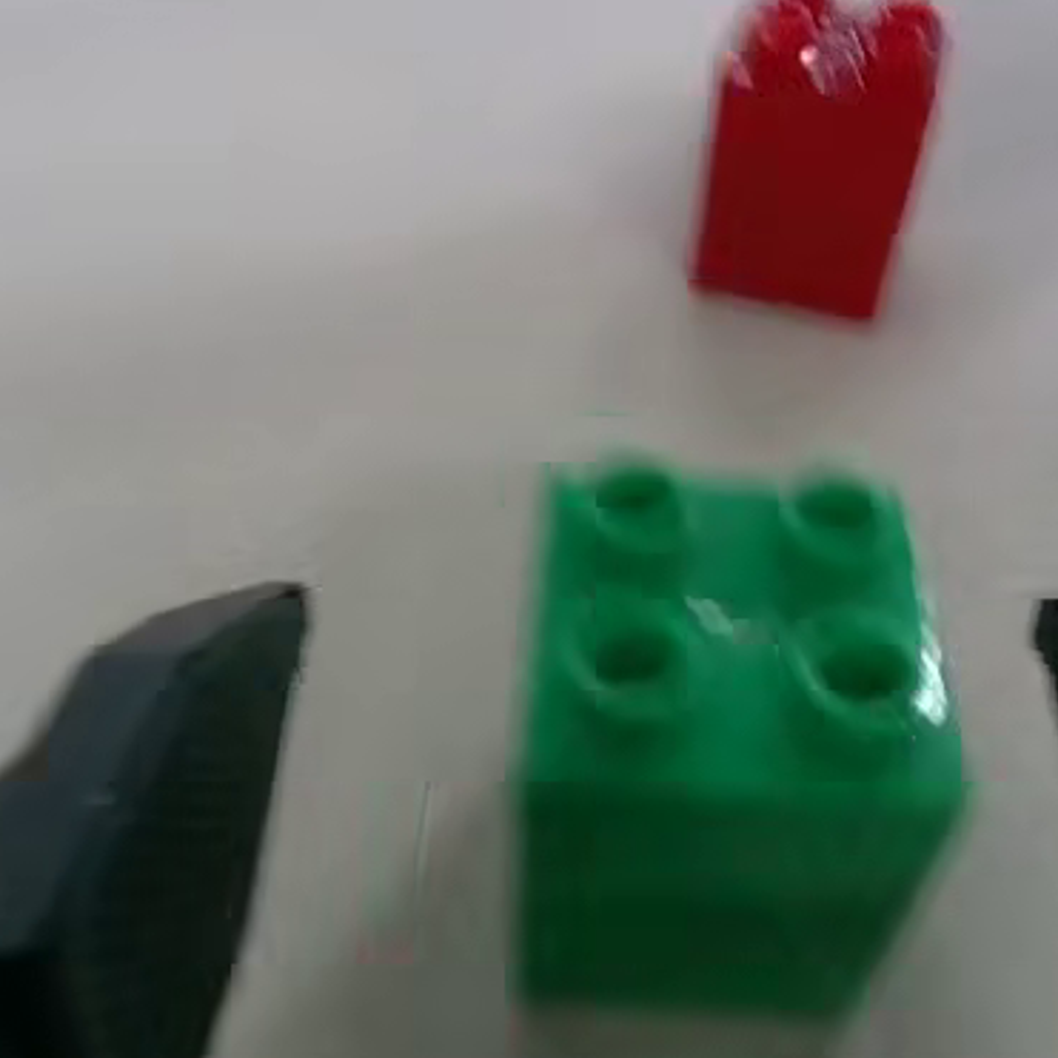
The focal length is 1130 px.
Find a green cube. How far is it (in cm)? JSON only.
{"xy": [740, 779], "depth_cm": 8.4}
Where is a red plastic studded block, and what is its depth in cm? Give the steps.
Position in the image: (828, 84)
Edges: (784, 303), (844, 1)
Span in pixels = sqrt((844 - 784)^2 + (303 - 1)^2) = 308 px
Real span: about 4.6 cm
Distance = focal length * real span / span in pixels = 1130 * 4.6 / 308 = 16.9 cm
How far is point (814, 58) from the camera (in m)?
0.16
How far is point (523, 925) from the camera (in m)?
0.10
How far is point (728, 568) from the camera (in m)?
0.10
